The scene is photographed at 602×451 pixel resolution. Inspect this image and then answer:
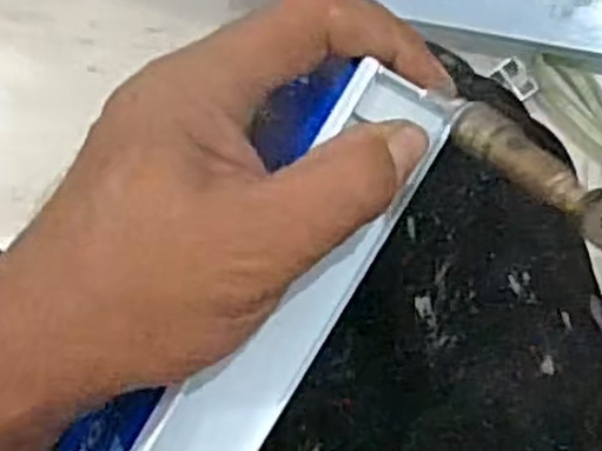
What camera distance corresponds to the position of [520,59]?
0.730m

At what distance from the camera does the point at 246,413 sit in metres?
0.299

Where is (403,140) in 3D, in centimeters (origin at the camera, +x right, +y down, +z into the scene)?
(3.1, -2.5, 26.6)

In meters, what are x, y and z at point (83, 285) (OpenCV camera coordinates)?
(-0.053, 0.015, 0.252)

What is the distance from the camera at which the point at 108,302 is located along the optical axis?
9.84 inches

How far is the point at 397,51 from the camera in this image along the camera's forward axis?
269mm

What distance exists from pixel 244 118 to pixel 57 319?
72mm

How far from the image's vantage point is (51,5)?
2.588ft

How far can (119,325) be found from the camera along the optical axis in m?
0.251

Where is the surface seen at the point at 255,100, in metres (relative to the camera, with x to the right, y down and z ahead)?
(-0.012, -0.036, 0.265)

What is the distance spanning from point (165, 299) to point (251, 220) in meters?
0.030

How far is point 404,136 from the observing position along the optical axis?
0.266 meters

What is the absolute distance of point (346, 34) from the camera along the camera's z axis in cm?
26.2

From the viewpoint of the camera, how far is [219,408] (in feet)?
0.976
